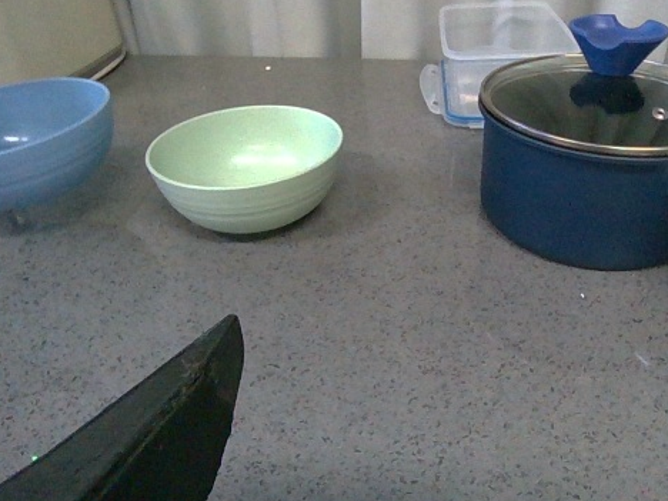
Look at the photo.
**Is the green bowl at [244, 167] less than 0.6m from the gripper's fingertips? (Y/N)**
Y

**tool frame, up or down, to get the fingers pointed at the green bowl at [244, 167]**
down

